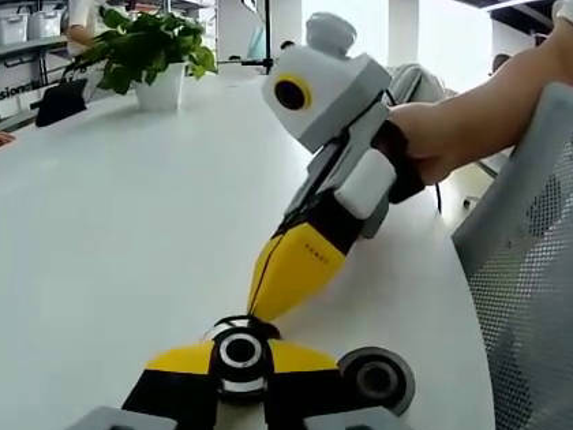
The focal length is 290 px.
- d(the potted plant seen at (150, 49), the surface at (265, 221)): 24.0 in
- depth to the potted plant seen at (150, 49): 22.5 in
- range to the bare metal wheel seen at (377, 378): 4.4 in
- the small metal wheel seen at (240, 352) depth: 4.7 in
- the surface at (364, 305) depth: 6.9 in
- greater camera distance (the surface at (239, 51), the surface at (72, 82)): the surface at (239, 51)
